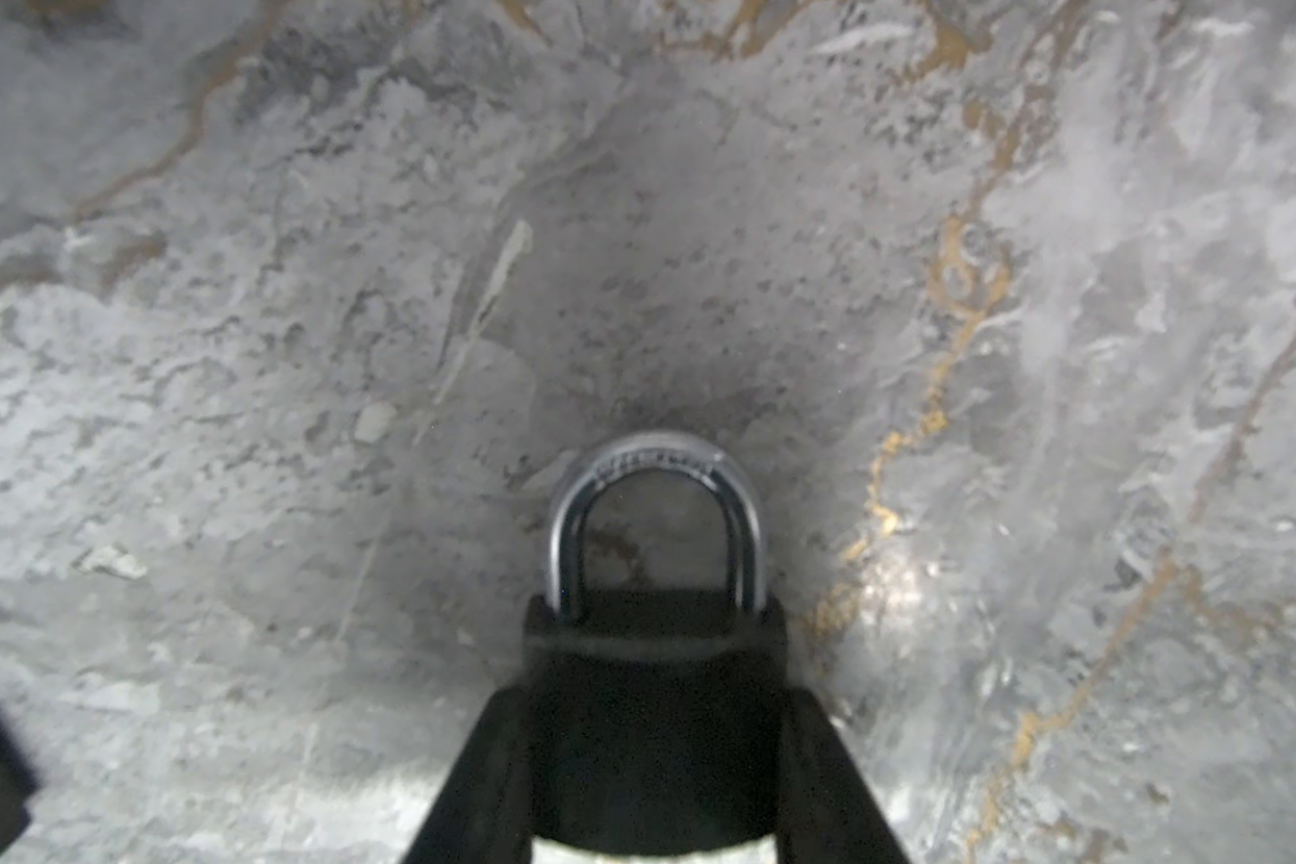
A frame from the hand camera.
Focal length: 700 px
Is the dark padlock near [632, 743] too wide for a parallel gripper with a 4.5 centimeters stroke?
nope
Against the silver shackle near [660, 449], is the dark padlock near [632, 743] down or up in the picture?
down
